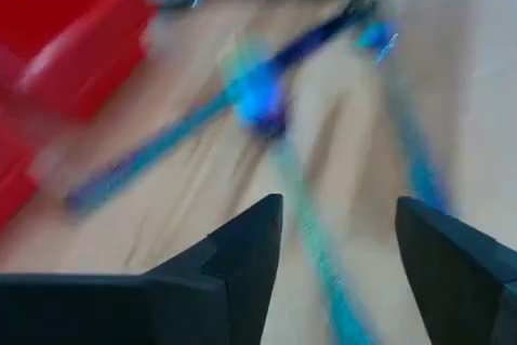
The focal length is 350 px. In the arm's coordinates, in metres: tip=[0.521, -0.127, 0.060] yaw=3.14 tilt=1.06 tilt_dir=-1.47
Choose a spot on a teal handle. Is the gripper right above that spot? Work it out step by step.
Teal handle: pixel (319, 248)
Where the gripper would land: (352, 274)
Gap right in the picture ≈ -0.014 m
Gap up in the picture ≈ 0.013 m
Picture right, in the arm's axes = (cos(yaw), sin(yaw)) = (cos(3.14), sin(3.14)) = (-1.000, 0.002)
Picture up, in the arm's axes = (-sin(yaw), cos(yaw)) = (-0.002, -1.000)
Move = gap right · picture right + gap up · picture up = -0.014 · (-1.000, 0.002) + 0.013 · (-0.002, -1.000) = (0.014, -0.013) m
Goal = tip + move = (0.521, -0.127) + (0.014, -0.013) = (0.535, -0.140) m
Distance to move = √(0.014² + (-0.013)²) = 0.019 m
Lined up (within 0.02 m)? 0.019 < 0.02, so yes
